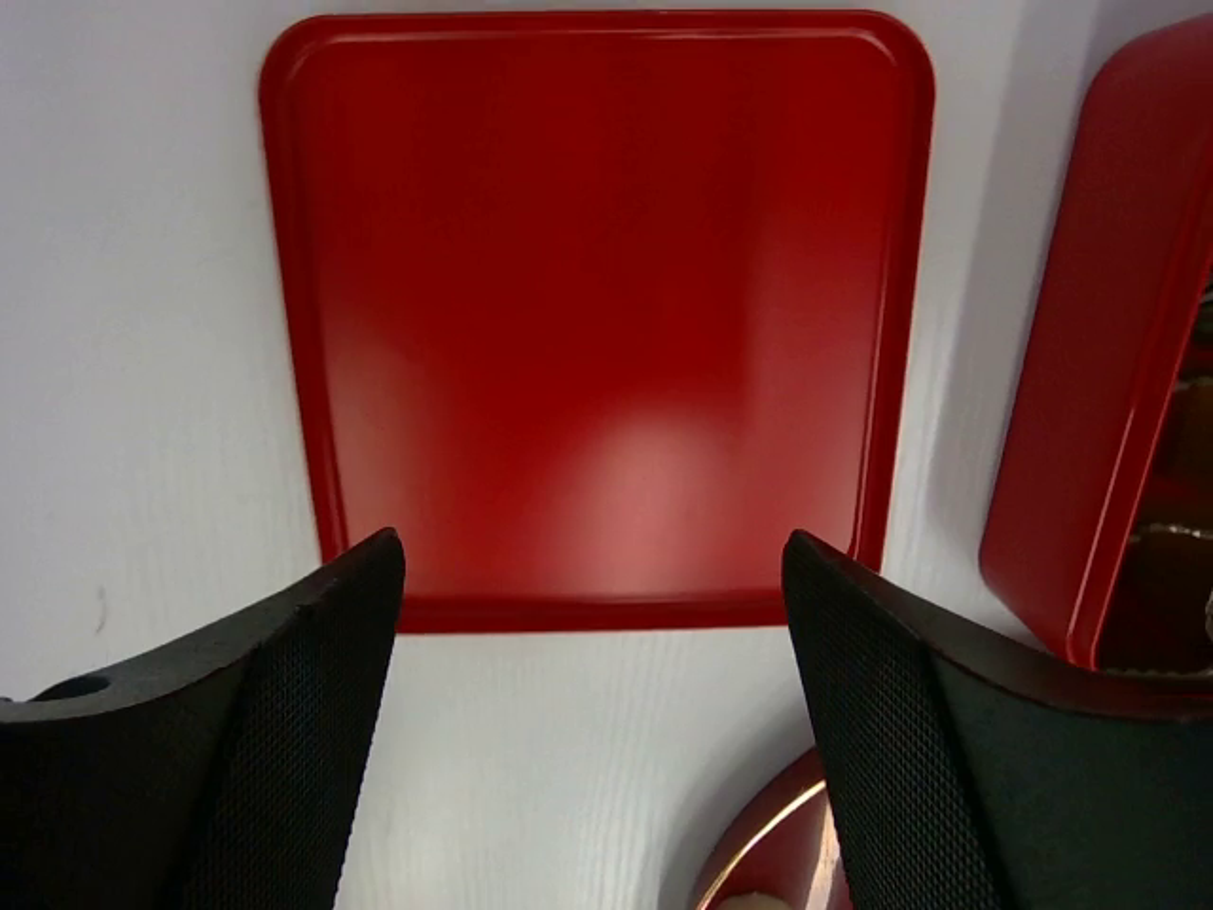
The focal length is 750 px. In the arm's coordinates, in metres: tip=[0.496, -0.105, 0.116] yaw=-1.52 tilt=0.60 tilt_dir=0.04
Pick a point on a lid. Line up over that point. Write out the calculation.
Lid: at (599, 251)
Going straight down, the gripper lands at: (591, 433)
Error right in the image ≈ 0.003 m
Error up in the image ≈ 0.058 m
Image right, in the arm's axes = (cos(yaw), sin(yaw)) = (cos(-1.52), sin(-1.52)) = (0.051, -0.999)
Image up, in the arm's axes = (-sin(yaw), cos(yaw)) = (0.999, 0.051)
Move = error right * image right + error up * image up = 0.003 * (0.051, -0.999) + 0.058 * (0.999, 0.051) = (0.058, 0.000) m
Target = tip + move = (0.496, -0.105) + (0.058, 0.000) = (0.554, -0.105) m
Distance to move = sqrt(0.058^2 + 0.000^2) = 0.058 m
Already lined up (within 0.02 m)? 0.058 >= 0.02, so no
